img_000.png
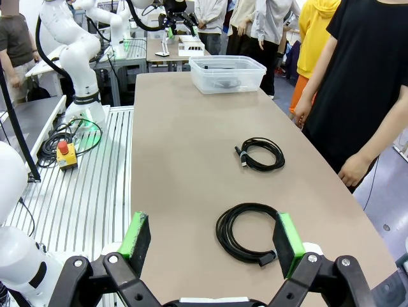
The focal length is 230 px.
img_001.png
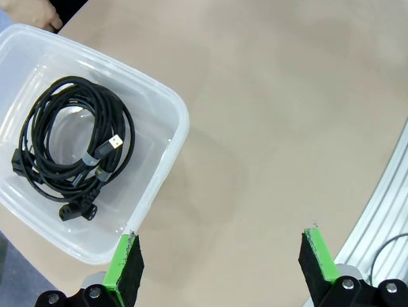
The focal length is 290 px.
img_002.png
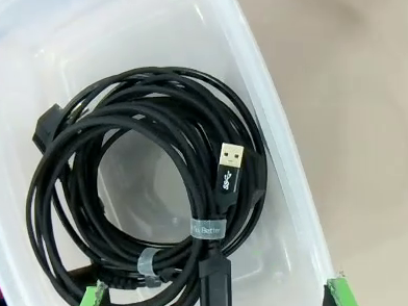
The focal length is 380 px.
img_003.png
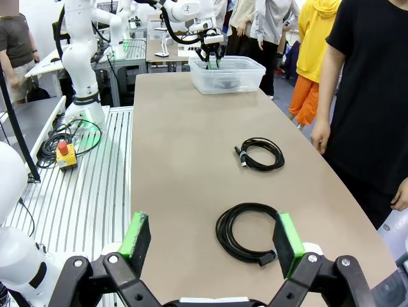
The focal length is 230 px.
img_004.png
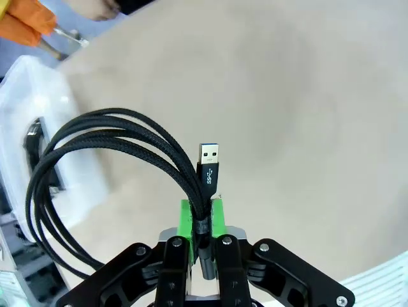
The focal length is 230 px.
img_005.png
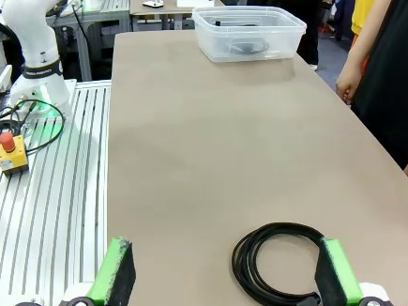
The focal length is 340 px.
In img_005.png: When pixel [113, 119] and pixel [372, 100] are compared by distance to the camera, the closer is pixel [113, 119].
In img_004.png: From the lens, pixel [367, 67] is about 0.29 m away.
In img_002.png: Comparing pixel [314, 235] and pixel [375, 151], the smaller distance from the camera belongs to pixel [314, 235].
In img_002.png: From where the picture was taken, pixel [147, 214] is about 0.32 m away.
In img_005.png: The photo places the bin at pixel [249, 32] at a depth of 0.91 m.
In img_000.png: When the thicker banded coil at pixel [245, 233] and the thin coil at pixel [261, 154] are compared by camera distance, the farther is the thin coil.
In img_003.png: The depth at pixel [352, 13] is 0.52 m.
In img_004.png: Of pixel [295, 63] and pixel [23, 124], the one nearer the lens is pixel [295, 63].
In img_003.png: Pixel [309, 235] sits 0.47 m from the camera.
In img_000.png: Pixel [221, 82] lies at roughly 0.94 m from the camera.
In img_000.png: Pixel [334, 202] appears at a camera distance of 0.55 m.
